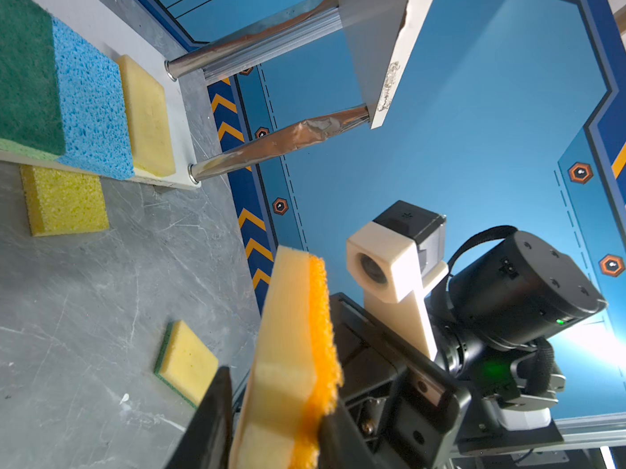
find the forward offset of the pale yellow sponge near (143, 90) from the fingertips along the gripper's pointing direction
Options: 12.3 in | 19.6 in | 7.7 in
=> 12.3 in
Looking down the gripper's axis, how far ahead of the tips is the half-hidden yellow sponge near (66, 207)?
Options: 8.1 in | 2.9 in | 4.9 in | 13.4 in
=> 8.1 in
How much do the fingers need to go left or right to get in line with the slanted yellow sponge near (188, 364)?
Options: right 4.3 in | left 4.3 in
=> left 4.3 in
In this picture, the half-hidden yellow sponge near (66, 207) is left of the gripper or right?
Options: right | left
=> left
Should the TCP slide left or right to align with the pale yellow sponge near (143, 90)?
Options: left | right
=> left
Where does the pale yellow sponge near (143, 90) lie vertically with respect to the gripper's line of approach, according to the wrist camera?
Options: down 1.9 in | up 1.9 in
=> up 1.9 in
